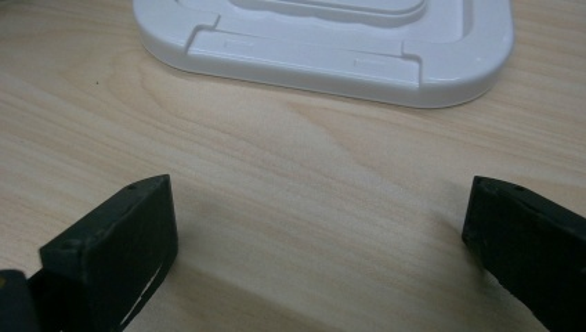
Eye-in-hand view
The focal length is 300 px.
Of the point at (86, 75) and the point at (559, 161), the one with the larger depth is the point at (86, 75).
Measured from the camera, the point at (284, 87) is 0.126 meters away.
The point at (455, 170) is at a depth of 0.108 meters.
The distance from the camera to the point at (336, 105) comes out to 0.121 meters.
The front-to-back separation from the point at (514, 262) back to the point at (217, 115) is 0.052 meters.
